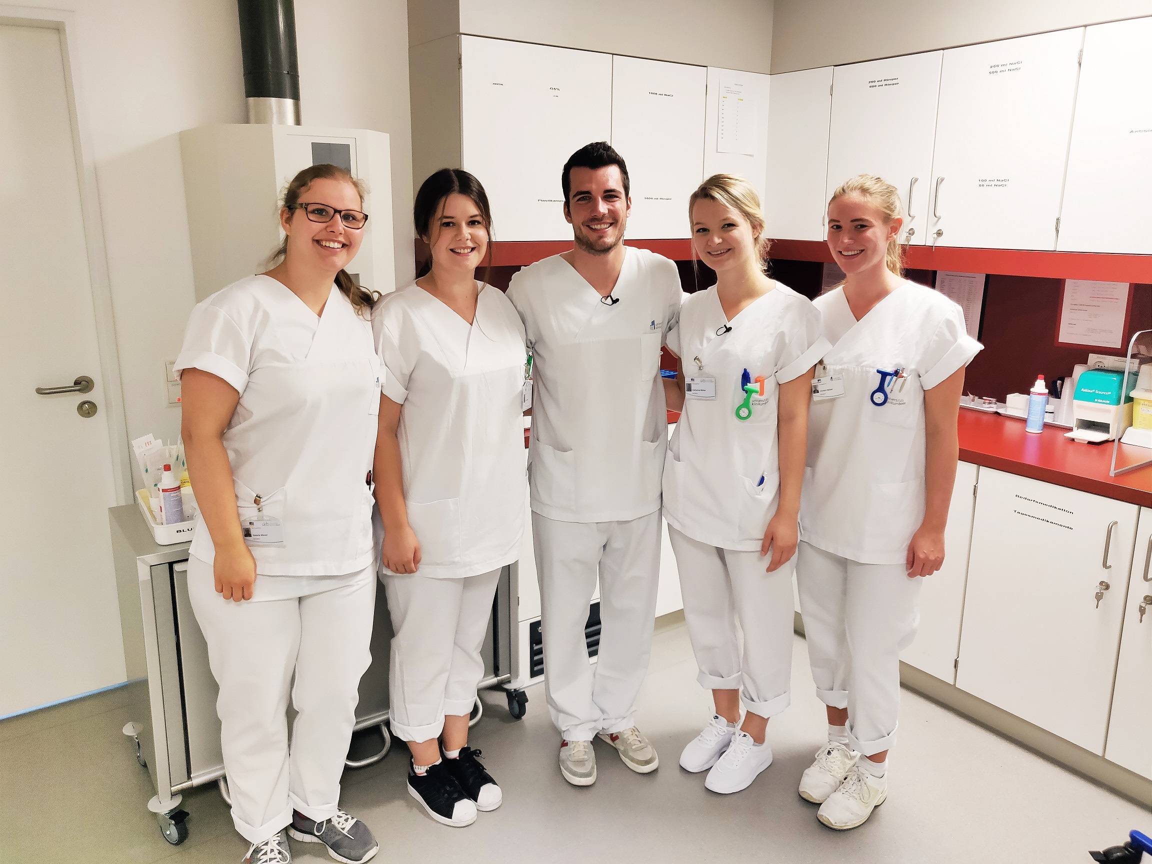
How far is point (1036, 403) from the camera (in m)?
2.735
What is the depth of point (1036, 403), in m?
2.735
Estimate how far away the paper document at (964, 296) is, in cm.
331.5
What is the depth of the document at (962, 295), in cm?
331.5
